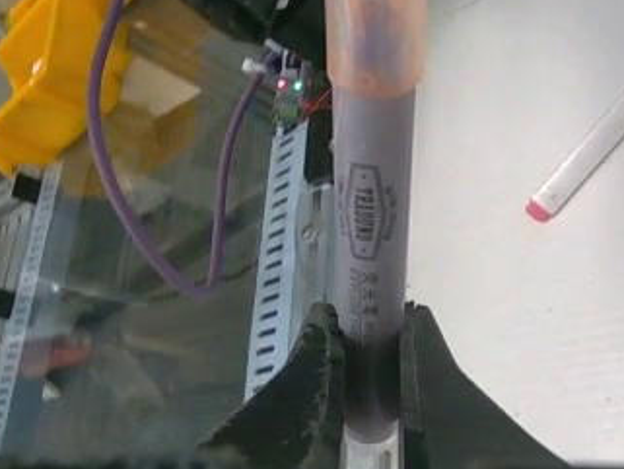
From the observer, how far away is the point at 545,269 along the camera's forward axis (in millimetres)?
331

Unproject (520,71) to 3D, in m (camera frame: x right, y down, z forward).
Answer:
(0.107, -0.084, 0.378)

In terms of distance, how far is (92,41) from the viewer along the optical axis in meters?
0.718

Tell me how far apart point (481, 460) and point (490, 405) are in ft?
0.066

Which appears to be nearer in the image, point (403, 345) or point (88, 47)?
point (403, 345)

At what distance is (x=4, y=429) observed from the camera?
2.260 ft

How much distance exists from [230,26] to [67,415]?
1.199 feet

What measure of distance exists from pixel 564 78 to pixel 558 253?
90 millimetres

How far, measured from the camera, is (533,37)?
14.93 inches

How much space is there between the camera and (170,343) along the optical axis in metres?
0.554

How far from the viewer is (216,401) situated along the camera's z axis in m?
0.488

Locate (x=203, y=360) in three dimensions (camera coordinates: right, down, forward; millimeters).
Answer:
(-72, 84, 515)

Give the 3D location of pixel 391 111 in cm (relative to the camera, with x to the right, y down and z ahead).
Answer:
(1.0, -1.6, 9.7)

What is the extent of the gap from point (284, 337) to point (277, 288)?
0.114 ft

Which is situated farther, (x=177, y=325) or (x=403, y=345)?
(x=177, y=325)

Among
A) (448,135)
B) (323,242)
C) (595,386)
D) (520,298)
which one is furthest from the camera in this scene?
(323,242)

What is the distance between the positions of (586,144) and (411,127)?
249 mm

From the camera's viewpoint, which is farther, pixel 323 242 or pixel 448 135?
pixel 323 242

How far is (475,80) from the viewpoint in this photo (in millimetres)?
400

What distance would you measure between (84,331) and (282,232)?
0.837 ft

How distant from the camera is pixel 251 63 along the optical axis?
56.0cm

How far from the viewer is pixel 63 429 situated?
0.627 meters

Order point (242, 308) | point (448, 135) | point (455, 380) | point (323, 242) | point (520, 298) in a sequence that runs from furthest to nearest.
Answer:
point (242, 308) → point (323, 242) → point (448, 135) → point (520, 298) → point (455, 380)
